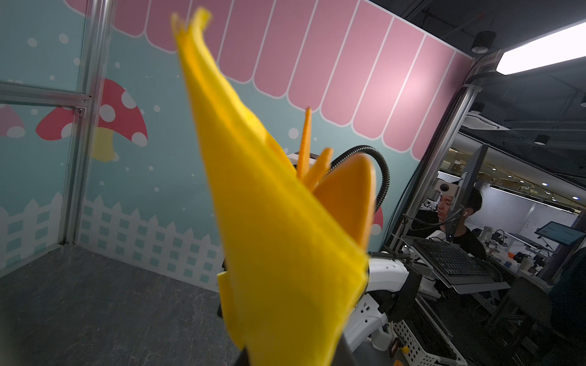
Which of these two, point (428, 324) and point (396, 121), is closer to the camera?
point (396, 121)

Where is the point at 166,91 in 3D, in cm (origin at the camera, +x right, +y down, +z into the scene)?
(-38.2, -23.3, 59.8)

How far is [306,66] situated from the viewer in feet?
1.924

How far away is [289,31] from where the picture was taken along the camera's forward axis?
56.6 cm

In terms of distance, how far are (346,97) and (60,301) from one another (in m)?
0.892

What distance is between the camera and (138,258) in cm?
71.1

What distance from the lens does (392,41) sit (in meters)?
0.578

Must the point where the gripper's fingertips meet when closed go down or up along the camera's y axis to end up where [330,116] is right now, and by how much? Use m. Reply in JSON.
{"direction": "up", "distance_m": 0.221}

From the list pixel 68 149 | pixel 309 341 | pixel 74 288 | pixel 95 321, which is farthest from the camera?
pixel 68 149

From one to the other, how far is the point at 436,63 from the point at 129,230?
3.560 ft

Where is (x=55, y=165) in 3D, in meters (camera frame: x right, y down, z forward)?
(-0.679, -0.029, 0.575)

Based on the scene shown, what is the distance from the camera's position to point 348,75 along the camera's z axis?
59.4 centimetres

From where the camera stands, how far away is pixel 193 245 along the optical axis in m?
0.702

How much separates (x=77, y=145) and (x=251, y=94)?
53.2 cm

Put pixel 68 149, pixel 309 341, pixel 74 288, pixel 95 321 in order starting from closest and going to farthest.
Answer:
pixel 309 341
pixel 95 321
pixel 74 288
pixel 68 149

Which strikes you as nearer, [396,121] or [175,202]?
[396,121]

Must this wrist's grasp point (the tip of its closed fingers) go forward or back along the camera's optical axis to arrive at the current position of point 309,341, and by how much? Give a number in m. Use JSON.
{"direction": "back", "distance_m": 0.031}

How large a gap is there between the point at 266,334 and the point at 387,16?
0.728m

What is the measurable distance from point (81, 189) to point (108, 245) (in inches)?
7.66

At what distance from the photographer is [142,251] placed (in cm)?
70.5

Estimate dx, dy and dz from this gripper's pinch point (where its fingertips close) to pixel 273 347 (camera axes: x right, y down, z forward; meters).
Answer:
(-0.006, -0.005, -0.035)

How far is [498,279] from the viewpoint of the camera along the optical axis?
2.347 ft

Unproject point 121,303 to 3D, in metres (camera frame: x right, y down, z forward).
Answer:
(-0.471, 0.317, 0.547)

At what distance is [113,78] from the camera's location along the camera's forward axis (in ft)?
1.928

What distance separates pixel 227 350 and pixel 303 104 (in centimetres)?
66.6

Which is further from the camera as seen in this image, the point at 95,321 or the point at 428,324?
the point at 428,324

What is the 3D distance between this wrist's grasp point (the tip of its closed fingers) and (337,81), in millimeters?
603
